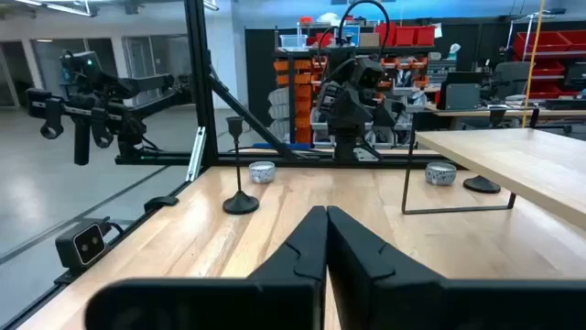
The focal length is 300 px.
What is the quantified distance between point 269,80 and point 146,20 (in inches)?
89.01

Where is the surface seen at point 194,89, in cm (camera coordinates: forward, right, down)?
(74.8, -25.3, -19.6)

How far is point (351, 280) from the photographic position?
71 mm

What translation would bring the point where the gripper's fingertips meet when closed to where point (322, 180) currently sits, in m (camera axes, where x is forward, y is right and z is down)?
(0.583, 0.056, 0.013)

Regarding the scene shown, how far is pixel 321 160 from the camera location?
0.768 m

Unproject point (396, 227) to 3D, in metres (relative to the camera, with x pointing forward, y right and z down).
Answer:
(0.479, 0.165, 0.099)

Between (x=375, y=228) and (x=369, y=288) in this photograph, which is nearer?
(x=369, y=288)

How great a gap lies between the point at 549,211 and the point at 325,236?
25.1 cm

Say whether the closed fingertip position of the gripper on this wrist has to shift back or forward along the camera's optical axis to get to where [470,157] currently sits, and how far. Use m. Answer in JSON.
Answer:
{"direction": "forward", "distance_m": 0.239}

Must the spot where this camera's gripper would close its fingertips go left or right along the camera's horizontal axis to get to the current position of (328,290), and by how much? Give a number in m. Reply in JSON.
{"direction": "right", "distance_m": 0.030}

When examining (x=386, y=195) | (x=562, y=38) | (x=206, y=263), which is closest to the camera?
(x=206, y=263)

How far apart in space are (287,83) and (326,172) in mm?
2309

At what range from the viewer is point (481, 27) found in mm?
4454

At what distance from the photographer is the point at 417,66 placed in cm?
218.1

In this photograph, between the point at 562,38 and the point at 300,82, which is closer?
the point at 300,82

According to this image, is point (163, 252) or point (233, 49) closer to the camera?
point (163, 252)

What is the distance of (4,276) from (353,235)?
2.356 metres

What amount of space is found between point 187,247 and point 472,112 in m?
2.266

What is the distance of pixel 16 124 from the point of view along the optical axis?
4735 millimetres

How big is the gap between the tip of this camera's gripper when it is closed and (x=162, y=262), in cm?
37.0

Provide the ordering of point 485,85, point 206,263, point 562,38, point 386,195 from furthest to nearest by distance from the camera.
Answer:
1. point 562,38
2. point 485,85
3. point 386,195
4. point 206,263

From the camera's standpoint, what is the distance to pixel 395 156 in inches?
31.08

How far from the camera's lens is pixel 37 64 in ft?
14.763

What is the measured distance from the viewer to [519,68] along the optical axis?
9.685 feet

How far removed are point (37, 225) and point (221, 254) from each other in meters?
2.541

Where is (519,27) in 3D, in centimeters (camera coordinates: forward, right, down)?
(434.0, 334.1, -205.7)

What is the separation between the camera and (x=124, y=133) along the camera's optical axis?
81.0cm
